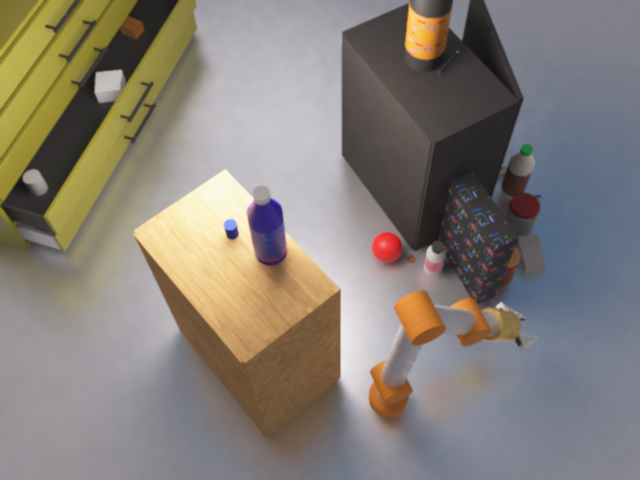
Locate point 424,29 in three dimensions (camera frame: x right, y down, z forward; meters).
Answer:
(0.217, -0.438, 1.502)

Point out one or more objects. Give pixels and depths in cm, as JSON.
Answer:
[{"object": "block", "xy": [531, 254], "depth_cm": 185.2}]

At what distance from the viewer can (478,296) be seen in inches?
69.93

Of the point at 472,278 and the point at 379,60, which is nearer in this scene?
the point at 379,60

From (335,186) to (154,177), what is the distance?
51.4cm

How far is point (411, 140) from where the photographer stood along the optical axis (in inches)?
62.78

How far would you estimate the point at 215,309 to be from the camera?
1309mm

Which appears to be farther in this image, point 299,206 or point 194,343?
point 299,206

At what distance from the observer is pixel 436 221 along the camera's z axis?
71.69 inches

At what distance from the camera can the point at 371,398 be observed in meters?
1.667

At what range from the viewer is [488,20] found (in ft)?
5.526

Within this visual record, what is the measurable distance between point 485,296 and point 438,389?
26.5 centimetres

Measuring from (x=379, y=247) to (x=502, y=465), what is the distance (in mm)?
592

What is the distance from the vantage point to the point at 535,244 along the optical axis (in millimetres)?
1866

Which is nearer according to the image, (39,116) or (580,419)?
(580,419)

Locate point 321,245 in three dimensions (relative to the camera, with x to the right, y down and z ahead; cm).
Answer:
(0.4, 1.5, 191.8)

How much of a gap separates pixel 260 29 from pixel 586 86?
103.2 cm

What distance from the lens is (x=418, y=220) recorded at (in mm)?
1778
